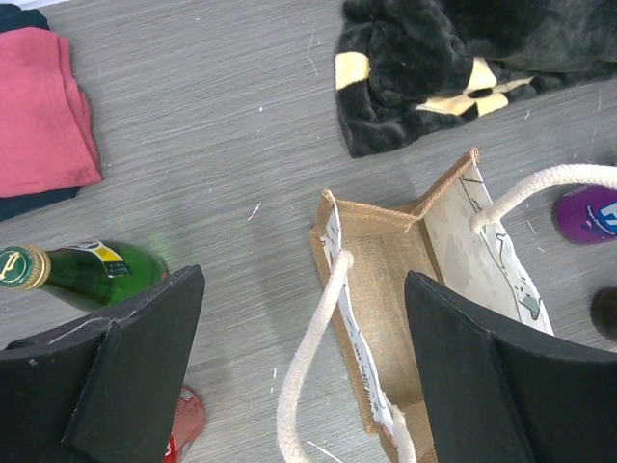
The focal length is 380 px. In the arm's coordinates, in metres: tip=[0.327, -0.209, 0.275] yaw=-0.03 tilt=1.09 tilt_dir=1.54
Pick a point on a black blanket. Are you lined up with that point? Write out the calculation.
Black blanket: at (425, 67)
Spot straight below the gripper: (303, 300)
Gap right in the picture: about 0.123 m
Gap up in the picture: about 0.238 m
Picture right, in the arm's axes = (cos(yaw), sin(yaw)) = (cos(-0.03), sin(-0.03)) = (1.000, -0.030)
Picture up, in the arm's axes = (-sin(yaw), cos(yaw)) = (0.030, 1.000)
Move = gap right * picture right + gap up * picture up = 0.123 * (1.000, -0.030) + 0.238 * (0.030, 1.000) = (0.130, 0.234) m
Goal = tip + move = (0.327, -0.209) + (0.130, 0.234) = (0.457, 0.025) m
Distance to move = sqrt(0.130^2 + 0.234^2) = 0.268 m
Lined up (within 0.02 m)? 0.268 >= 0.02, so no
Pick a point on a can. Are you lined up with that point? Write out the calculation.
Can: at (189, 420)
Spot straight below the gripper: (303, 300)
Gap right in the picture: about -0.101 m
Gap up in the picture: about -0.108 m
Picture right, in the arm's axes = (cos(yaw), sin(yaw)) = (cos(-0.03), sin(-0.03)) = (1.000, -0.030)
Picture up, in the arm's axes = (-sin(yaw), cos(yaw)) = (0.030, 1.000)
Move = gap right * picture right + gap up * picture up = -0.101 * (1.000, -0.030) + (-0.108) * (0.030, 1.000) = (-0.104, -0.105) m
Goal = tip + move = (0.327, -0.209) + (-0.104, -0.105) = (0.223, -0.314) m
Distance to move = sqrt((-0.104)^2 + (-0.105)^2) = 0.148 m
Lined up (within 0.02 m)? 0.148 >= 0.02, so no
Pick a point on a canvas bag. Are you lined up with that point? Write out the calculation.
Canvas bag: at (448, 236)
Spot straight below the gripper: (303, 300)
Gap right in the picture: about 0.133 m
Gap up in the picture: about 0.057 m
Picture right, in the arm's axes = (cos(yaw), sin(yaw)) = (cos(-0.03), sin(-0.03)) = (1.000, -0.030)
Picture up, in the arm's axes = (-sin(yaw), cos(yaw)) = (0.030, 1.000)
Move = gap right * picture right + gap up * picture up = 0.133 * (1.000, -0.030) + 0.057 * (0.030, 1.000) = (0.135, 0.053) m
Goal = tip + move = (0.327, -0.209) + (0.135, 0.053) = (0.462, -0.156) m
Distance to move = sqrt(0.135^2 + 0.053^2) = 0.145 m
Lined up (within 0.02 m)? 0.145 >= 0.02, so no
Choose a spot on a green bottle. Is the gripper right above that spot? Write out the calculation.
Green bottle: at (93, 275)
Spot straight below the gripper: (303, 300)
Gap right in the picture: about -0.155 m
Gap up in the picture: about 0.011 m
Picture right, in the arm's axes = (cos(yaw), sin(yaw)) = (cos(-0.03), sin(-0.03)) = (1.000, -0.030)
Picture up, in the arm's axes = (-sin(yaw), cos(yaw)) = (0.030, 1.000)
Move = gap right * picture right + gap up * picture up = -0.155 * (1.000, -0.030) + 0.011 * (0.030, 1.000) = (-0.155, 0.016) m
Goal = tip + move = (0.327, -0.209) + (-0.155, 0.016) = (0.172, -0.193) m
Distance to move = sqrt((-0.155)^2 + 0.016^2) = 0.156 m
Lined up (within 0.02 m)? 0.156 >= 0.02, so no
